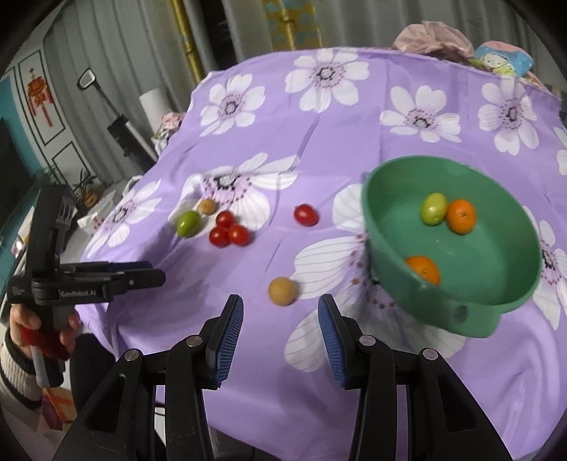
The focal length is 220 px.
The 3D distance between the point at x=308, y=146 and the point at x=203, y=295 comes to 0.356 m.
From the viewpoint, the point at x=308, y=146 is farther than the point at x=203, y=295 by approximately 0.189 m.
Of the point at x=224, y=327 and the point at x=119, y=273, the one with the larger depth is the point at x=119, y=273.
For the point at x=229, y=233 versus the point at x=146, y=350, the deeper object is the point at x=229, y=233.
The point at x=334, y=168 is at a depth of 0.346 m.
